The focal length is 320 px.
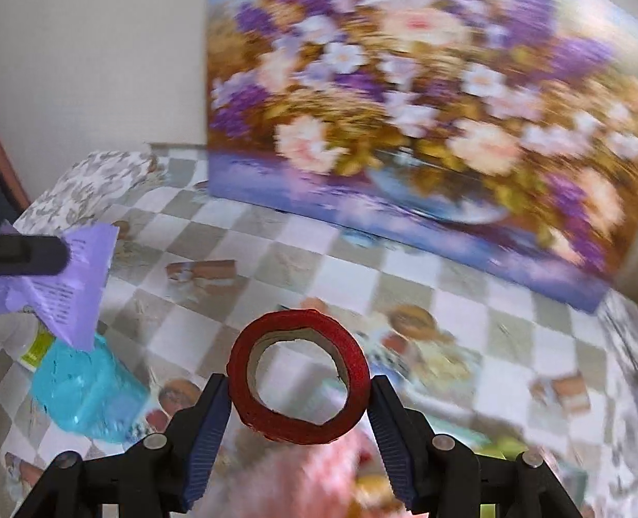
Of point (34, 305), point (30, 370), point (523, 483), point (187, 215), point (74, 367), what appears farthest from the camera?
point (187, 215)

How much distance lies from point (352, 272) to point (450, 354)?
0.141 metres

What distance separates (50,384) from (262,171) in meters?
0.346

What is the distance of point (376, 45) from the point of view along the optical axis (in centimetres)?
27.9

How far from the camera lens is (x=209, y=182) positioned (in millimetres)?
444

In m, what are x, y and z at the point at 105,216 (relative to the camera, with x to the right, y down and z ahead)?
(-0.353, -0.081, 0.442)

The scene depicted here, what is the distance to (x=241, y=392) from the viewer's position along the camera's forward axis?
11.0 centimetres

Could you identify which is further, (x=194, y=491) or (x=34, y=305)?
(x=34, y=305)

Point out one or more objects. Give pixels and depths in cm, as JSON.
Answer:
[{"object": "turquoise box", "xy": [83, 393], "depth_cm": 17.5}, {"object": "red tape roll", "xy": [299, 383], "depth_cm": 27.3}]

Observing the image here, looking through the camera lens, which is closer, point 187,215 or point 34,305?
point 34,305

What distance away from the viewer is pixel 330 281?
0.349 metres

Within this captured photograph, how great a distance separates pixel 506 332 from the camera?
0.302 metres

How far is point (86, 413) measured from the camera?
0.169 m

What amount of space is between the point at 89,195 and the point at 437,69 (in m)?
0.610

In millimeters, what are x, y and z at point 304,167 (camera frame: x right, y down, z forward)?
(-17, -113, 382)

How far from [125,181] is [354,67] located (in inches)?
17.89

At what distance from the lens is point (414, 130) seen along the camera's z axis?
0.314m

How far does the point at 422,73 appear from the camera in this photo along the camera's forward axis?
27.9 centimetres
